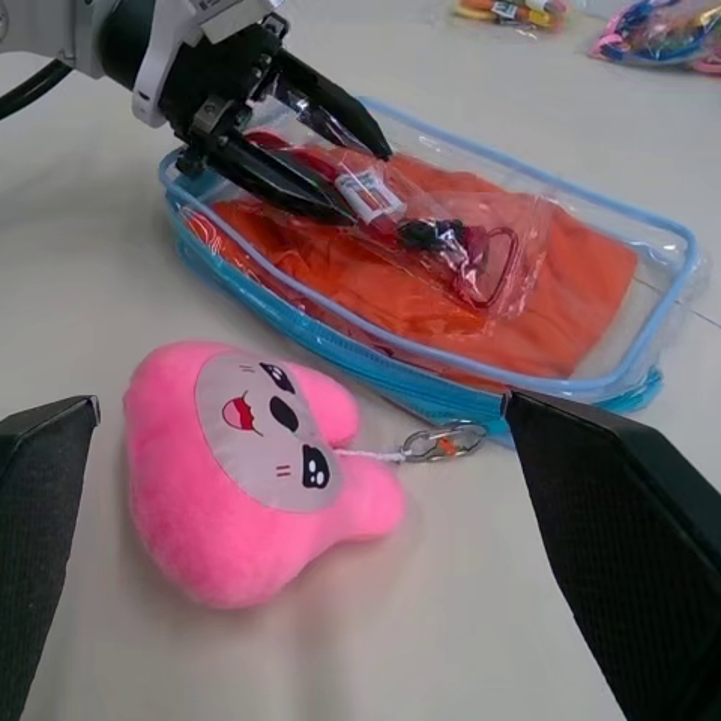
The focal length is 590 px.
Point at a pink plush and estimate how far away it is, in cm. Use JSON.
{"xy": [242, 487], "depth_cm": 16.7}
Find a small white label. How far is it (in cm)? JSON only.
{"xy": [365, 188], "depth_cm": 29.8}
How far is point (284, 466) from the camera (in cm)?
17.5
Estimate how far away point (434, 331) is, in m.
0.26
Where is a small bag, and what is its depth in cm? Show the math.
Pixel: (603, 277)
Opposite edges: (163, 164), (656, 364)
Apparent size = √((656 − 163)² + (364 − 164)²) = 532 px
True size ≈ 25.4 cm
Depth = focal length × true size ÷ apparent size = 590 × 25.4 ÷ 532 = 28.2 cm
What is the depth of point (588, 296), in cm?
28.5
